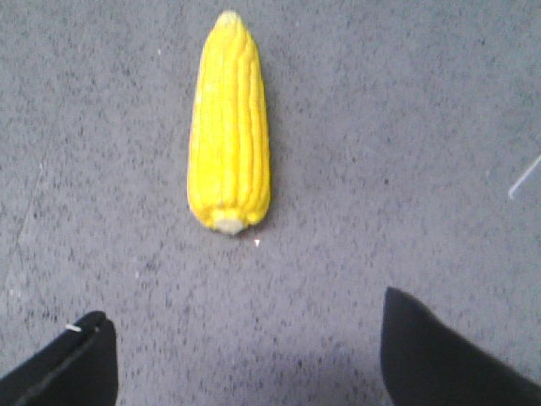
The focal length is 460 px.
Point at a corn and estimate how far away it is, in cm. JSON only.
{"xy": [228, 164], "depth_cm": 27.0}
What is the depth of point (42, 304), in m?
0.270
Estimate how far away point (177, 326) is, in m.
0.266
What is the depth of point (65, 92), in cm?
35.1
